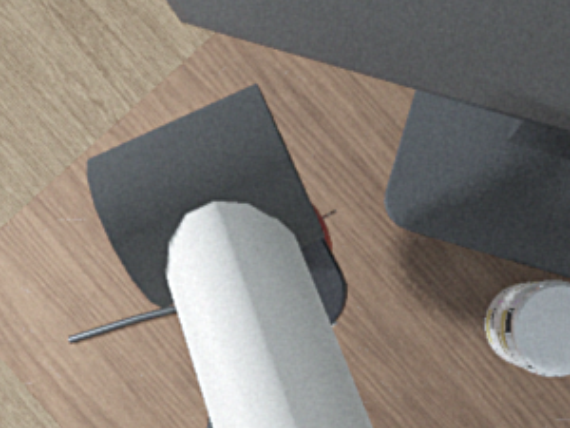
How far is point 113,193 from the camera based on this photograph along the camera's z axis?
10.99 inches

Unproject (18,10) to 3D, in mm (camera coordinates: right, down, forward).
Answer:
(-499, -377, 1591)

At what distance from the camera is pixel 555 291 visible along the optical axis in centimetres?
51.7

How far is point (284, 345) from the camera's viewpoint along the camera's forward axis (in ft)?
0.797

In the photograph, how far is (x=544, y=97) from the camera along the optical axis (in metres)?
0.471

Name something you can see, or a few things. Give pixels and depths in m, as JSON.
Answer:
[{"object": "jar", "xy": [546, 328], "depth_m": 0.515}]

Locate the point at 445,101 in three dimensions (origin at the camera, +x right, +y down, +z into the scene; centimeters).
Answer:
(13.0, -9.0, 65.0)

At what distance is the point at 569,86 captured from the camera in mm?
439

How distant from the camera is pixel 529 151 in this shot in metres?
0.638

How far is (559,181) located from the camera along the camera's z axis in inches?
24.92

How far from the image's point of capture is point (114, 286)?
673 mm
